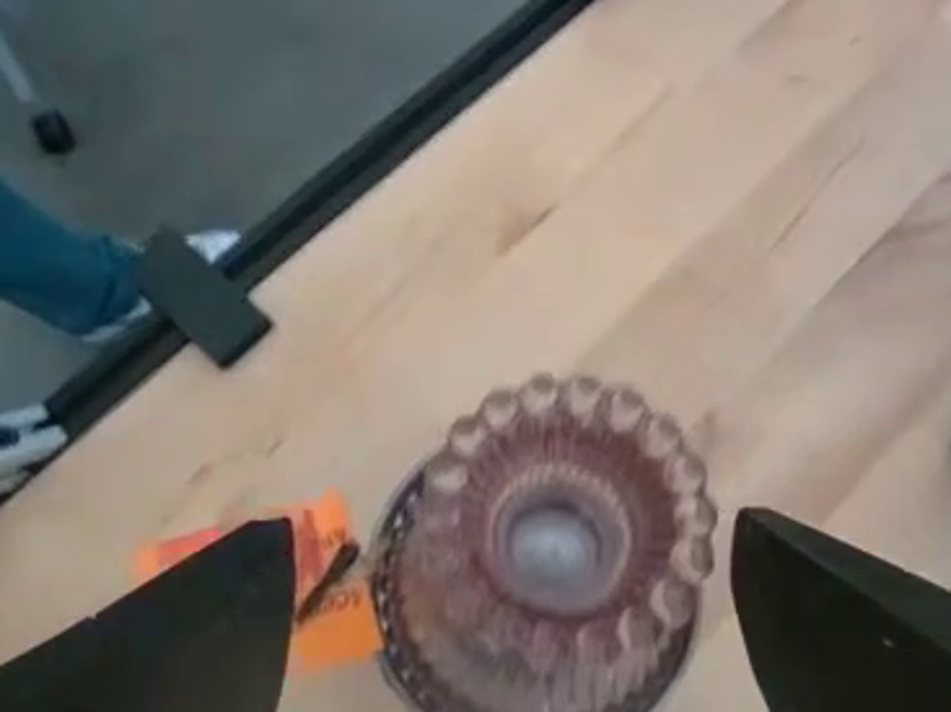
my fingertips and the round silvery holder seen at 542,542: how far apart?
5 millimeters
